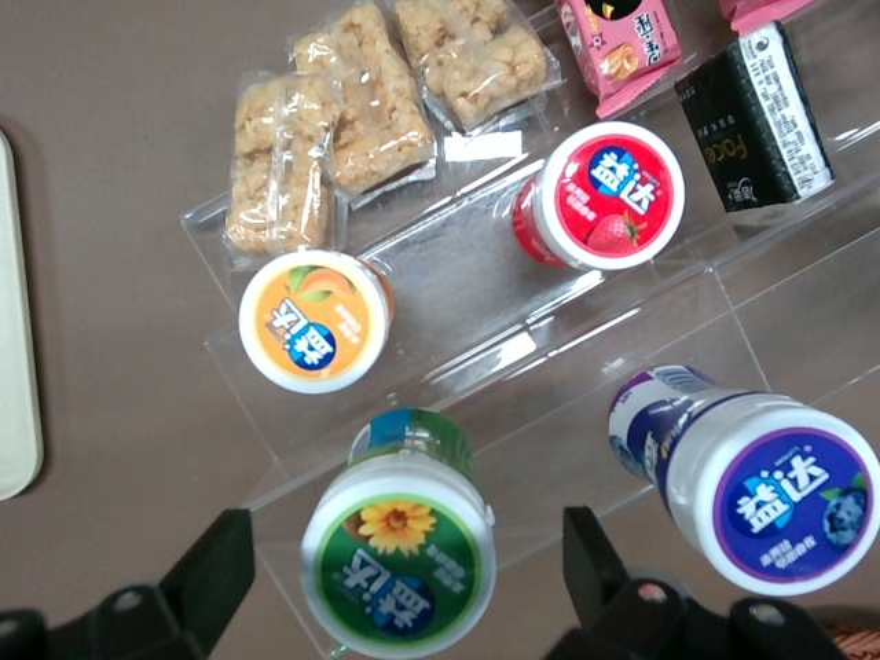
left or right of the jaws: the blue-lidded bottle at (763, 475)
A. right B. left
A

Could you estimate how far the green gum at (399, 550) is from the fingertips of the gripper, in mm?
15 millimeters

